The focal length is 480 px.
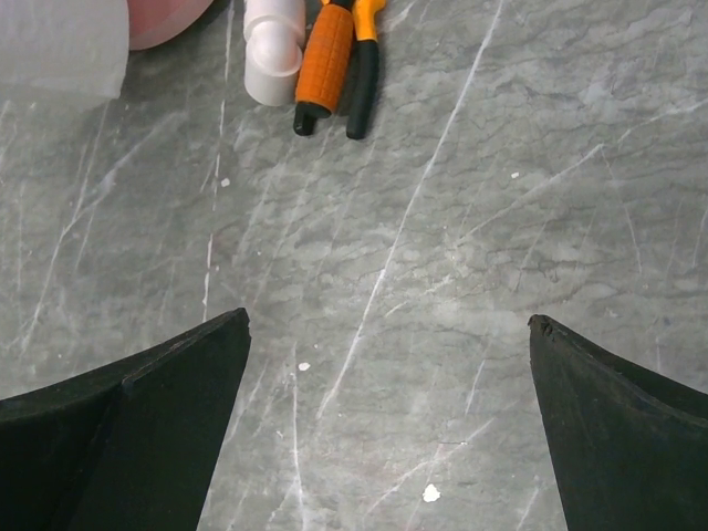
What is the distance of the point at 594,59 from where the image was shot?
242mm

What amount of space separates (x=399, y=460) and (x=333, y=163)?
185 millimetres

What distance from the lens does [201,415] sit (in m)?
0.122

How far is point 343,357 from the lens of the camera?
0.295 metres

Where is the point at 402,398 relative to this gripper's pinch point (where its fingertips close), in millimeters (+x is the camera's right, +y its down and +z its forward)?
(18, 59, 126)

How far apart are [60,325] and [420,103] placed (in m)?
0.344

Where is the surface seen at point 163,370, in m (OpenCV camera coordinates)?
(-0.039, 0.022, 0.103)

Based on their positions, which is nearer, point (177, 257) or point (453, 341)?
point (453, 341)

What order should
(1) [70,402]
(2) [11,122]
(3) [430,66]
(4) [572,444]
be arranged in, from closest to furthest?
(1) [70,402] → (4) [572,444] → (3) [430,66] → (2) [11,122]

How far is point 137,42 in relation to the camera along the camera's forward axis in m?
0.375

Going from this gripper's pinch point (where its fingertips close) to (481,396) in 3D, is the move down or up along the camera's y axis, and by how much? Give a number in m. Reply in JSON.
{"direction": "down", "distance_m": 0.053}

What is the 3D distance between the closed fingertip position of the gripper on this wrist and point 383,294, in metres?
0.138

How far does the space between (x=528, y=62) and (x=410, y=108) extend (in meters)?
0.072

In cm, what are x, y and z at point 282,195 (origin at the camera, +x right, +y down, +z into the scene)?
(-4.7, -4.7, 32.7)

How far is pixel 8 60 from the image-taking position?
28.9cm

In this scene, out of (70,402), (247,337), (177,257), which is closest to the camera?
(70,402)

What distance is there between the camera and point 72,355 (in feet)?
1.341

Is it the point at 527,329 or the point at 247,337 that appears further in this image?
the point at 527,329

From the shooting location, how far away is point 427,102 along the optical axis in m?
0.285

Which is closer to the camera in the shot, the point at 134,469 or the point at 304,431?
the point at 134,469

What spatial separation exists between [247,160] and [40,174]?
22.8 centimetres

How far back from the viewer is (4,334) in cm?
45.2

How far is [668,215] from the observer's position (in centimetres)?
22.0

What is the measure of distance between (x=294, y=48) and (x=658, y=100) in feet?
0.678

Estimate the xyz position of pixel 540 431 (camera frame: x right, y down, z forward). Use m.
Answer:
(0.096, 0.086, 0.239)

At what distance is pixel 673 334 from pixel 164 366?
22.2 centimetres

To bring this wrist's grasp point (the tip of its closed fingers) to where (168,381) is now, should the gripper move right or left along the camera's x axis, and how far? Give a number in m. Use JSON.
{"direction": "left", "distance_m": 0.049}
